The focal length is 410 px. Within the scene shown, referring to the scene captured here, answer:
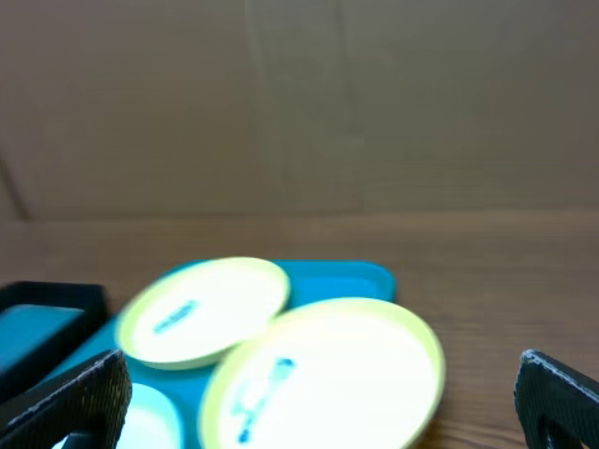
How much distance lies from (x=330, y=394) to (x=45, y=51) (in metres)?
0.78

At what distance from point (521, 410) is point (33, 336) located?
0.53 metres

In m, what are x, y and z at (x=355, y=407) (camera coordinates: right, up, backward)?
(0.041, -0.134, -0.294)

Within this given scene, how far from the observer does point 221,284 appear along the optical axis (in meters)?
0.50

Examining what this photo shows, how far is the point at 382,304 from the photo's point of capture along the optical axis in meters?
0.36

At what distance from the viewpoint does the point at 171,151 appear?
0.73m

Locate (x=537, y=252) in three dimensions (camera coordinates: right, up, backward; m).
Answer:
(0.268, -0.032, -0.441)

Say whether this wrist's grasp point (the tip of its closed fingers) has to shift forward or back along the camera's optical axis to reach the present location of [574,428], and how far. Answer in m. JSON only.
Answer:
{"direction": "back", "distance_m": 0.023}

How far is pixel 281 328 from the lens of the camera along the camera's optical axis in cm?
37.4

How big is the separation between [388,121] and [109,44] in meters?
0.49

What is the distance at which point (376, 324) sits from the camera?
355 millimetres

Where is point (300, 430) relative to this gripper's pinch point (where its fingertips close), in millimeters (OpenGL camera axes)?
(-4, -112, -192)

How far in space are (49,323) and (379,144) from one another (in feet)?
1.59

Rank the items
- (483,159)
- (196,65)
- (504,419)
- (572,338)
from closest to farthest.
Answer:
(504,419) → (572,338) → (483,159) → (196,65)

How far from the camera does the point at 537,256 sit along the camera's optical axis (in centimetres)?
43.3

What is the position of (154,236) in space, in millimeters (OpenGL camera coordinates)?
(-252, -21, -716)

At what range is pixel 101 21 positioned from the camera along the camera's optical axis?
26.57 inches

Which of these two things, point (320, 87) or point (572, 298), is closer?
point (572, 298)

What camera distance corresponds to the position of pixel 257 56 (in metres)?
0.60

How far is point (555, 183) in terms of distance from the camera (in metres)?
0.52

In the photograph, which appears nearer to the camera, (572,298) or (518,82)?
(572,298)

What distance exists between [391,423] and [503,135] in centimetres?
41.1

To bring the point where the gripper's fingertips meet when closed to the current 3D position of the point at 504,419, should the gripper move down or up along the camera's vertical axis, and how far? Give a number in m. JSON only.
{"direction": "down", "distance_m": 0.100}

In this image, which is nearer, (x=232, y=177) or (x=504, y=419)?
(x=504, y=419)

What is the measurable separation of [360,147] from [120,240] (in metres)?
0.45

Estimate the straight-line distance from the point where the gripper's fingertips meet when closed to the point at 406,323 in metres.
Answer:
0.26

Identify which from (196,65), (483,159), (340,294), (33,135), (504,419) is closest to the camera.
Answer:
(504,419)
